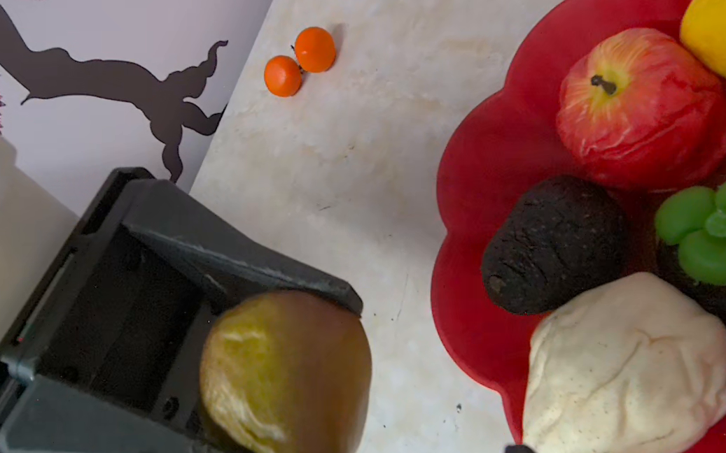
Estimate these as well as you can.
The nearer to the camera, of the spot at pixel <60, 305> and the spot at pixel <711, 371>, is the spot at pixel <60, 305>.
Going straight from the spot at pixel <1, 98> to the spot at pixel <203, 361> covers 59cm.
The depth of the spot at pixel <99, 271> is 15cm.
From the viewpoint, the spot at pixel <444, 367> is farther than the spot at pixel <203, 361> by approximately 18cm.
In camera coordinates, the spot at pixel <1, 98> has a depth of 54cm.
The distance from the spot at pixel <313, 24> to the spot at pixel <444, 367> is 40cm.
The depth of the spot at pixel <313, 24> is 55cm.
